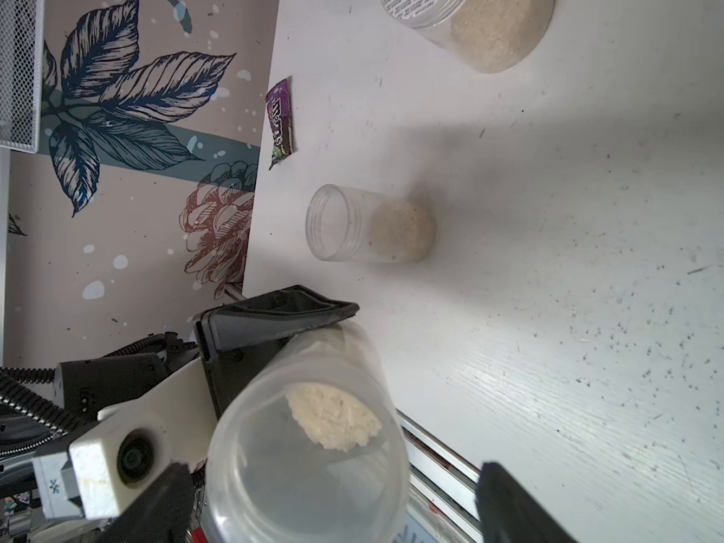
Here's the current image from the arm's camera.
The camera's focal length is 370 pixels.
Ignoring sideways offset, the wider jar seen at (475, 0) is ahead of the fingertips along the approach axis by 0.244m.
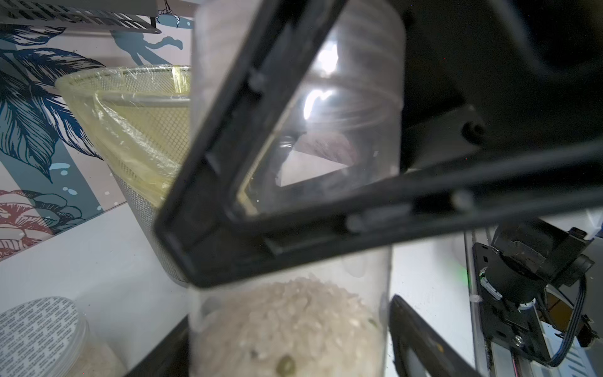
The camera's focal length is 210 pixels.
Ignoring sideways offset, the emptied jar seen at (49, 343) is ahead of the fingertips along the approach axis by 0.035m.
